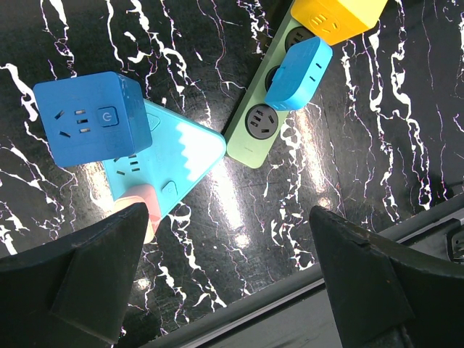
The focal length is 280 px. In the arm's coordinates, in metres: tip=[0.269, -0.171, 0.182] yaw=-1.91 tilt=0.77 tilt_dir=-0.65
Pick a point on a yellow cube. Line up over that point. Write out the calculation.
Yellow cube: at (336, 21)
Spot straight below the gripper: (192, 178)
Gap right in the picture: about 0.127 m
Gap up in the picture: about 0.145 m
Picture right, in the arm's axes = (cos(yaw), sin(yaw)) = (cos(-1.91), sin(-1.91)) = (-0.333, -0.943)
Picture up, in the arm's axes = (-sin(yaw), cos(yaw)) = (0.943, -0.333)
Move = gap right * picture right + gap up * picture up = 0.127 * (-0.333, -0.943) + 0.145 * (0.943, -0.333) = (0.094, -0.168) m
Goal = tip + move = (0.269, -0.171) + (0.094, -0.168) = (0.363, -0.339) m
Length of the move = sqrt(0.094^2 + (-0.168)^2) = 0.193 m
Lined up already (within 0.02 m)? 0.193 >= 0.02, so no
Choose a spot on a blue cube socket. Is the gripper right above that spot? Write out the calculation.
Blue cube socket: at (92, 114)
Spot straight below the gripper: (192, 178)
Gap right in the picture: about -0.077 m
Gap up in the picture: about 0.055 m
Picture right, in the arm's axes = (cos(yaw), sin(yaw)) = (cos(-1.91), sin(-1.91)) = (-0.333, -0.943)
Picture up, in the arm's axes = (-sin(yaw), cos(yaw)) = (0.943, -0.333)
Move = gap right * picture right + gap up * picture up = -0.077 * (-0.333, -0.943) + 0.055 * (0.943, -0.333) = (0.078, 0.054) m
Goal = tip + move = (0.269, -0.171) + (0.078, 0.054) = (0.347, -0.117) m
Length of the move = sqrt(0.078^2 + 0.054^2) = 0.095 m
Lined up (within 0.02 m)? 0.095 >= 0.02, so no
